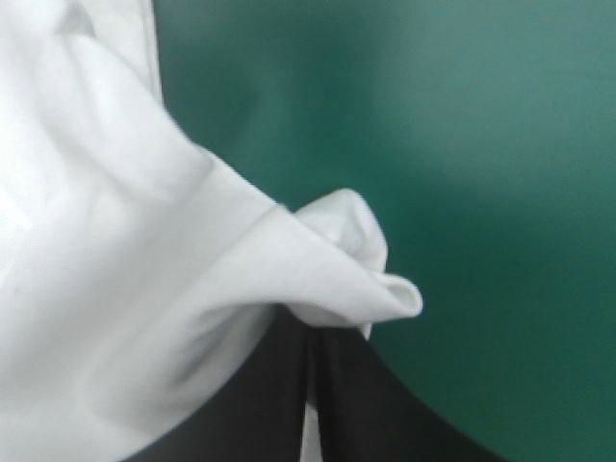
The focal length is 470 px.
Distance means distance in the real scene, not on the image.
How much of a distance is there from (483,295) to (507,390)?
0.098ft

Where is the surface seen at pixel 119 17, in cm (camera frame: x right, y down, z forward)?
(-3.9, -4.0, 9.9)

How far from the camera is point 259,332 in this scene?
11.6 centimetres

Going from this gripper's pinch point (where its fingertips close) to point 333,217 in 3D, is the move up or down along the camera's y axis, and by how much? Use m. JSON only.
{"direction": "up", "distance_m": 0.030}

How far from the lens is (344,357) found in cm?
8.9

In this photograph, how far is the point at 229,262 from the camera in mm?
103

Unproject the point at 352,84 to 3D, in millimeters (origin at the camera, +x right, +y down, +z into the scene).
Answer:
(10, -26, 99)

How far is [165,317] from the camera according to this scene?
0.366 ft

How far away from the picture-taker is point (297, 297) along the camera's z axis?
0.10 meters

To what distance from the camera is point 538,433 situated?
130 mm

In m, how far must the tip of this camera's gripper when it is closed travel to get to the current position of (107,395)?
0.05

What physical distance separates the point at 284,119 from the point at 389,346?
0.06 m

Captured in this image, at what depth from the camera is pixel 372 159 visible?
105mm

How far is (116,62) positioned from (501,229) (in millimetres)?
92

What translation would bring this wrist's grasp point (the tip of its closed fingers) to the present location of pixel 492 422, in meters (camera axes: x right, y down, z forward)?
(0.049, 0.025, 0.007)

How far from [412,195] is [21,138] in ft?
0.29

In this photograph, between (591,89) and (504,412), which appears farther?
(504,412)

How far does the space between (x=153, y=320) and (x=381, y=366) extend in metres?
0.06

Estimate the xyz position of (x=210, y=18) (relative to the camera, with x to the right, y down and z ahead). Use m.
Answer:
(-0.020, -0.038, 0.097)

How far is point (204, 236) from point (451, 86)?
0.06 metres

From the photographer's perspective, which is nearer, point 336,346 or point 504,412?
point 336,346

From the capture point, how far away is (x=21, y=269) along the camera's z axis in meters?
0.11

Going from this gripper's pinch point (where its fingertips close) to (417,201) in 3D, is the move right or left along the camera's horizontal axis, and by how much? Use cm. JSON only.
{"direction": "right", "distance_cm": 2.4}

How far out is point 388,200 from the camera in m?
0.11
